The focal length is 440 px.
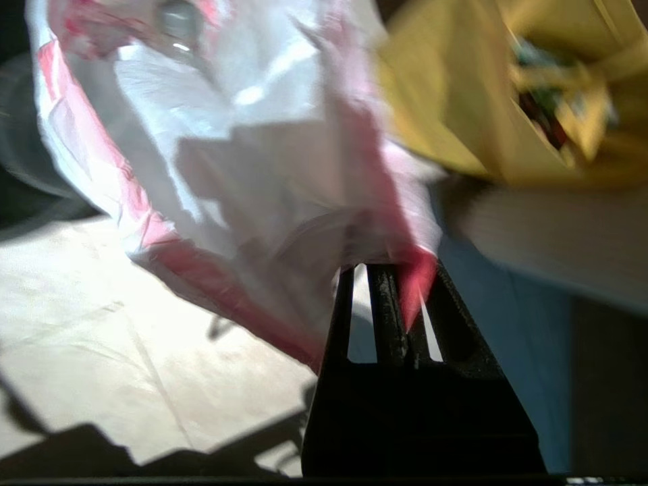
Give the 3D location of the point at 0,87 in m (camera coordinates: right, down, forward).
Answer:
(-0.401, -0.193, 0.565)

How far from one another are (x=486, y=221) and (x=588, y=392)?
0.498m

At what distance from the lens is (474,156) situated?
1.959 ft

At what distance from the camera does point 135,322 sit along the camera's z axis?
0.662 metres

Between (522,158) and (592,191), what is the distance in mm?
82

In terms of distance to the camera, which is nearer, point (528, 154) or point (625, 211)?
point (625, 211)

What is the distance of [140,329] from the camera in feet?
2.179

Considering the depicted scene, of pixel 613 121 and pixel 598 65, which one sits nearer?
pixel 598 65

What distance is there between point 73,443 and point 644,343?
1.053 meters

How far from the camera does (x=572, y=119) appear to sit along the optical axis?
406 mm

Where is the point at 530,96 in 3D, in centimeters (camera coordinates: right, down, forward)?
(22.6, -16.1, 46.3)

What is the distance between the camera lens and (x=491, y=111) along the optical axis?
50.8 centimetres

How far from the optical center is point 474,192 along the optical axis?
0.662 metres

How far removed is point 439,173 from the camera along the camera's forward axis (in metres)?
0.716

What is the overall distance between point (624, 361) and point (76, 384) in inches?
38.96

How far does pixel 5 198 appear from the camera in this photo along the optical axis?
0.468 metres

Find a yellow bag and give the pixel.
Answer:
(526,95)

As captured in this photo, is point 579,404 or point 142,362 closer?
point 142,362
